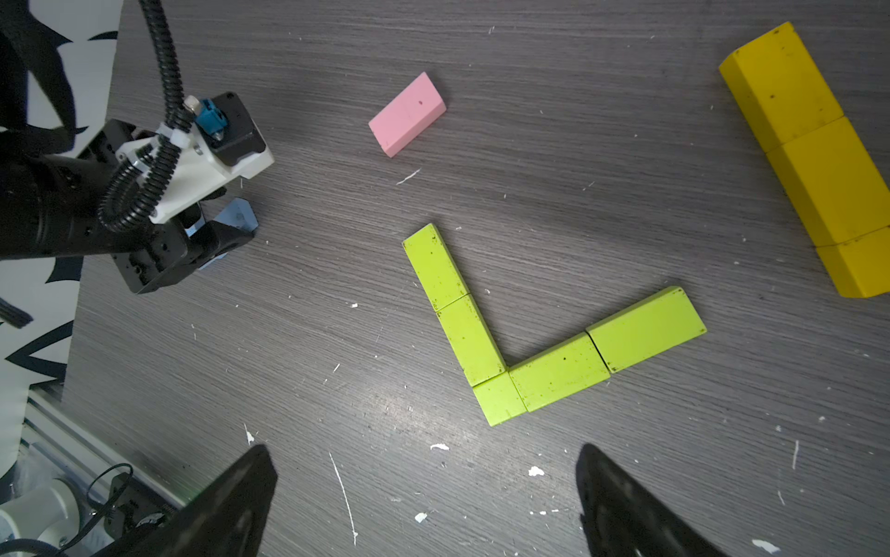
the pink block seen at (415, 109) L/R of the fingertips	Left
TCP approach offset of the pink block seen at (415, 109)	218 millimetres
